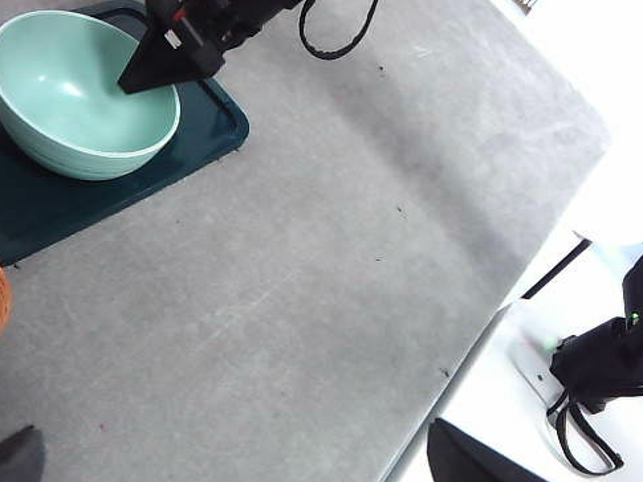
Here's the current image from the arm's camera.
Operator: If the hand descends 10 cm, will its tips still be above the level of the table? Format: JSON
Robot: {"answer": true}
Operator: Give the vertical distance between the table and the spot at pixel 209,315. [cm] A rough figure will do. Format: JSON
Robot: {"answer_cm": 0}
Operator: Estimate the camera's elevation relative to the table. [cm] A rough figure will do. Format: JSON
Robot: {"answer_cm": 33}
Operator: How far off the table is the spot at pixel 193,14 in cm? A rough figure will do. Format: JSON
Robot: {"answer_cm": 11}
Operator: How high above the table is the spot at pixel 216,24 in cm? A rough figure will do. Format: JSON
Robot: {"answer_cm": 11}
